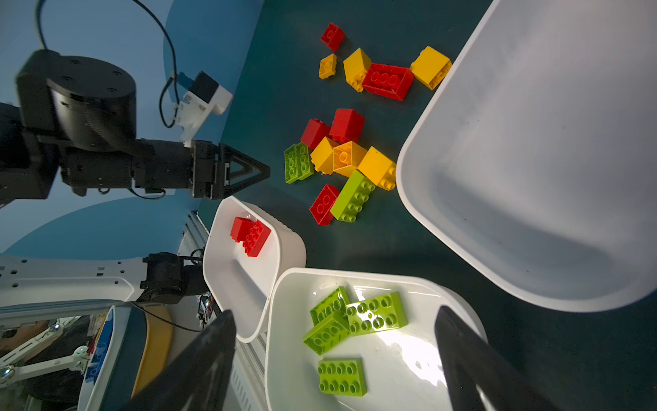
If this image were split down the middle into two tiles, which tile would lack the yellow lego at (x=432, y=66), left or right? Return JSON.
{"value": "left"}

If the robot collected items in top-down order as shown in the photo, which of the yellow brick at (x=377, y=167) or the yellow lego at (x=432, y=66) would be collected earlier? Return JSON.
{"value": "the yellow lego"}

